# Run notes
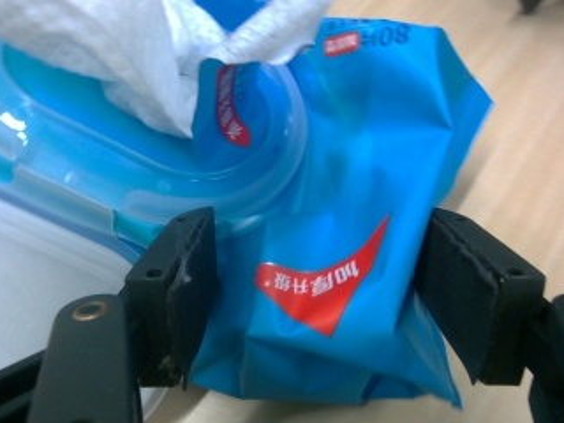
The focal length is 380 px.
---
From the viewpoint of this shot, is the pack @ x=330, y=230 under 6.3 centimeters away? no
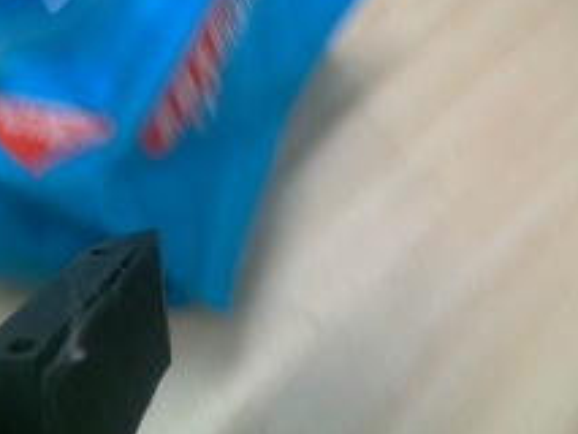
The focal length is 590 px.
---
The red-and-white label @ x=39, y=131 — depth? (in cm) about 12.2 centimeters
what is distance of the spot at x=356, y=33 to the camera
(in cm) about 21.2 centimeters
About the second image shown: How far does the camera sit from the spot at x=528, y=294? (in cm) about 15.9 centimeters
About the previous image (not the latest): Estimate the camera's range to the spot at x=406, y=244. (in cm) about 8.5 centimeters
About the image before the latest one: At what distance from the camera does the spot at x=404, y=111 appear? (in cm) about 9.3 centimeters
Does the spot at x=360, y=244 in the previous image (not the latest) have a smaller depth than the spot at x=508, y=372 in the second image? yes
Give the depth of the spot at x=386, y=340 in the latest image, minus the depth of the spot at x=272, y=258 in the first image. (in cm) 6.5 centimeters
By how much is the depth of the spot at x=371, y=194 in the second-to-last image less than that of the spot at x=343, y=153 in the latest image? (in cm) 9.4 centimeters
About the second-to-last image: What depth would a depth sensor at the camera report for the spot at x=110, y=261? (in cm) about 12.1 centimeters
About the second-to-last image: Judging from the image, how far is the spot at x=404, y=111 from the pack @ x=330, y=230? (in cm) about 3.4 centimeters
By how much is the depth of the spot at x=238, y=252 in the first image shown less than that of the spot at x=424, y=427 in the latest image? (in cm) 4.4 centimeters
